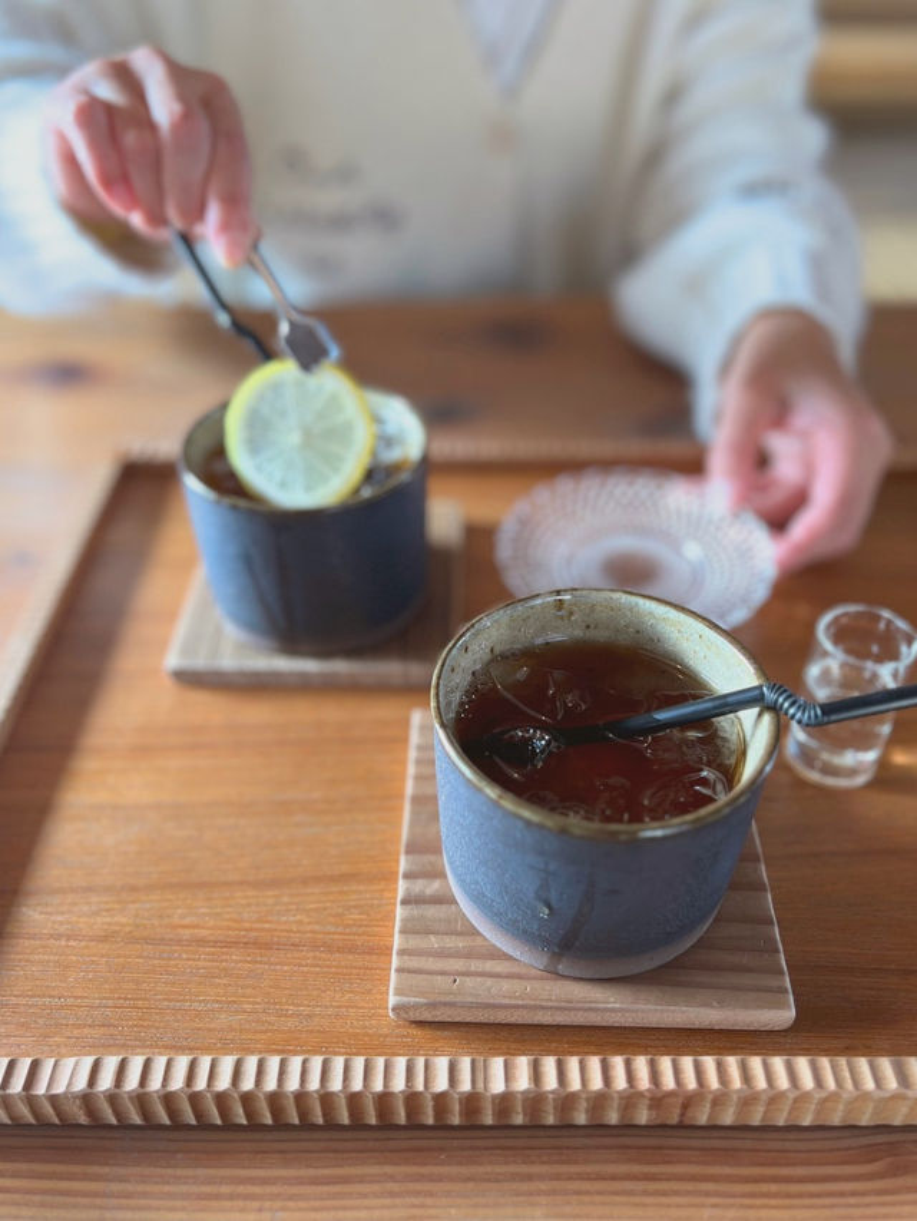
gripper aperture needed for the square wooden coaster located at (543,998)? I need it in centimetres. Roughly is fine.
11 centimetres.
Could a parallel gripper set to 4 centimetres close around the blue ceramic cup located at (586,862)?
No.
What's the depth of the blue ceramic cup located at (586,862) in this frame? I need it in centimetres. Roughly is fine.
37 centimetres.
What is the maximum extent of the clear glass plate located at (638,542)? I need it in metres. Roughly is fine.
0.10 metres.
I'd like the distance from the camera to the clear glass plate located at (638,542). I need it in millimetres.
559 millimetres.
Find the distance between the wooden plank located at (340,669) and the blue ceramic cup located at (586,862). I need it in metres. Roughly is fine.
0.15 metres.
